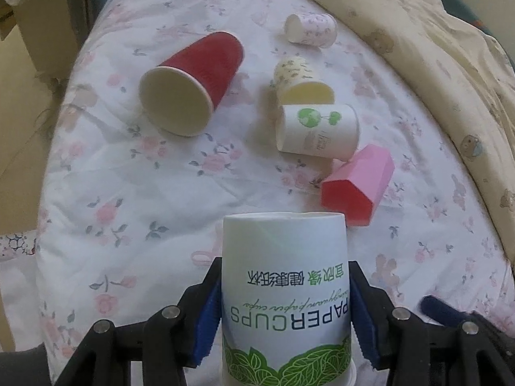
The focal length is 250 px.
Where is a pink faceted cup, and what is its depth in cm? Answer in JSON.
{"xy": [358, 182], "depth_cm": 23.9}
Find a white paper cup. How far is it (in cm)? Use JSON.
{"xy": [284, 307], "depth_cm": 7.8}
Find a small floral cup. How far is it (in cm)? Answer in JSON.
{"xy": [310, 30], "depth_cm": 32.9}
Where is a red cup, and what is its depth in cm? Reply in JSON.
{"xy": [192, 82], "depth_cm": 18.1}
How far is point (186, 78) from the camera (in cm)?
17.8
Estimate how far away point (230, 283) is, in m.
0.089
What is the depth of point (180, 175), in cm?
23.1
